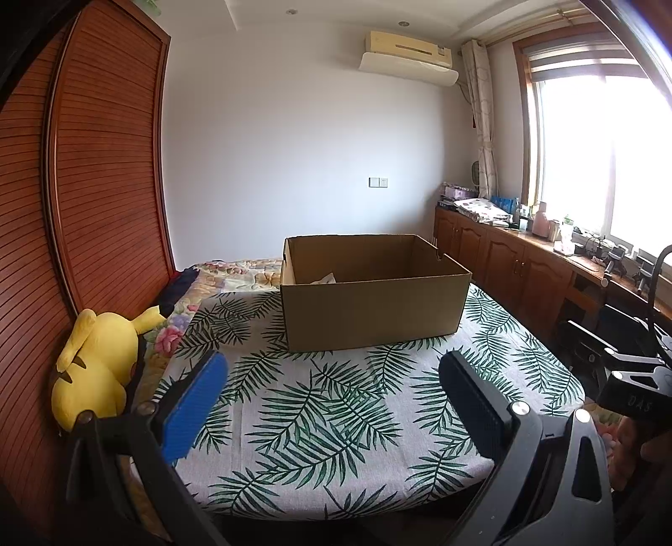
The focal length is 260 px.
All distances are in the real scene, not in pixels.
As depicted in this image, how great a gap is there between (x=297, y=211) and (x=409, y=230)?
3.482 feet

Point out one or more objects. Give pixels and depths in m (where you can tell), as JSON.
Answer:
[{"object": "yellow plush toy", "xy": [96, 365]}, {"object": "wooden wardrobe", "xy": [84, 201]}, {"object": "open brown cardboard box", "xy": [373, 311], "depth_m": 0.378}, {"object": "palm-leaf cloth", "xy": [328, 420], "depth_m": 0.281}]

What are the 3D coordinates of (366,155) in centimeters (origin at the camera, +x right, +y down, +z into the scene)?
(27.3, -105.3, 200.8)

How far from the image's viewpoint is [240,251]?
220.3 cm

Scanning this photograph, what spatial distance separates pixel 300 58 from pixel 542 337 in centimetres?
267.8

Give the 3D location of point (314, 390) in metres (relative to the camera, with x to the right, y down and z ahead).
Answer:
(-0.026, 0.150, 0.326)

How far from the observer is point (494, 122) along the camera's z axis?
5.310 ft

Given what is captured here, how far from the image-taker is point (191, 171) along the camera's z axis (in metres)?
1.829

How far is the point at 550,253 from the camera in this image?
1034 mm

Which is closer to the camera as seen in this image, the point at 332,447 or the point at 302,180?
the point at 332,447

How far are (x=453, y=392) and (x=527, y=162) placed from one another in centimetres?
217.2

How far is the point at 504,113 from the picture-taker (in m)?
1.473

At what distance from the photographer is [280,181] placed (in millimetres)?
2008

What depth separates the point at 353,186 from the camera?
2.114 metres

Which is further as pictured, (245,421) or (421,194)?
(421,194)

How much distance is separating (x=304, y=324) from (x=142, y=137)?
3.760ft

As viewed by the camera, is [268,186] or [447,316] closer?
[447,316]

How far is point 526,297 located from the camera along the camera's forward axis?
125.0 cm
